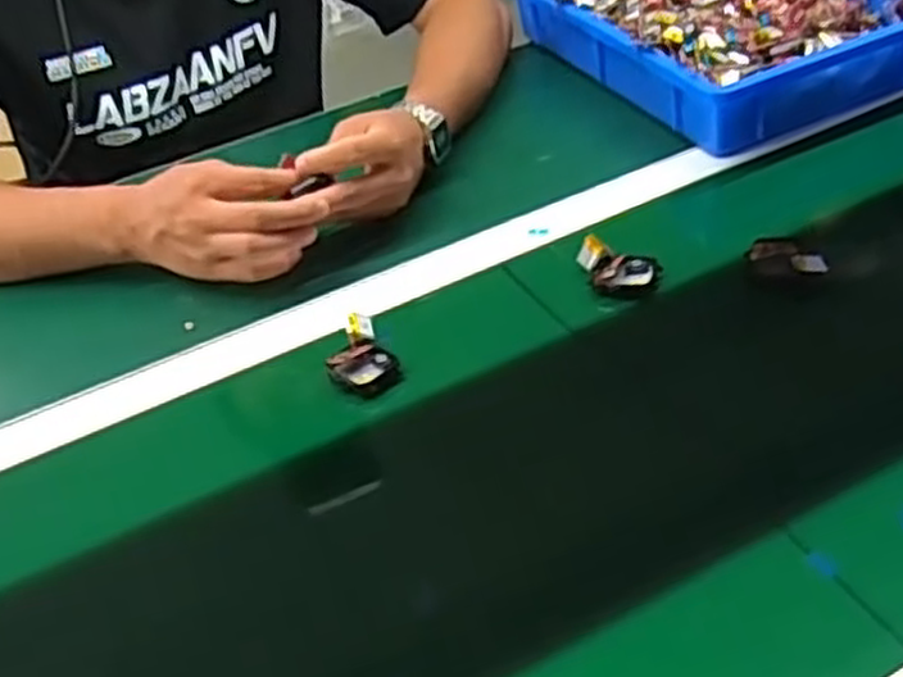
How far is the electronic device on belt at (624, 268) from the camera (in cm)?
63.8
